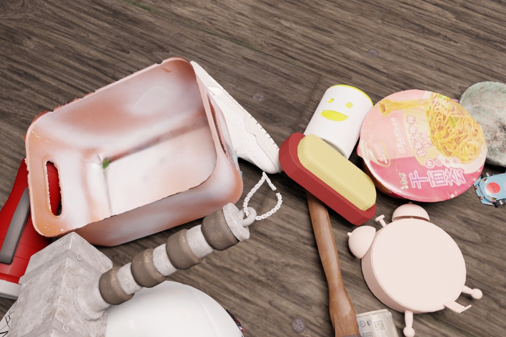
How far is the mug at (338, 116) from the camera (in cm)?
69.7
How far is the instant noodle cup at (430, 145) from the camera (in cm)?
67.2
